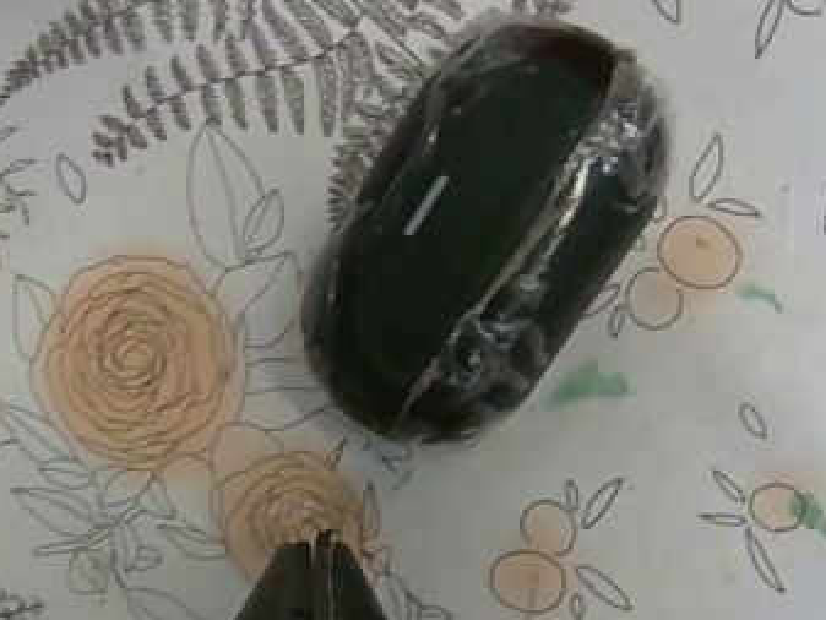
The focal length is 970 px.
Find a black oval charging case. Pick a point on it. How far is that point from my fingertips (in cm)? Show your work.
Where the fingertips would meet: pixel (315, 566), depth ≈ 14.9 cm
Black oval charging case: pixel (481, 263), depth ≈ 13.7 cm
Forward = object depth - fingertip depth = 13.7 - 14.9 = -1.2 cm
Right of the fingertips ≈ 2.4 cm
Down from the fingertips ≈ -4.4 cm
Total distance = sqrt(forward^2 + right^2 + down^2) = sqrt((-1.2)^2 + 2.4^2 + (-4.4)^2) = 5.2 cm
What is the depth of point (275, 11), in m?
0.164
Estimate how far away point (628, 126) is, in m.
0.132
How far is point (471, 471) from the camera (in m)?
0.166
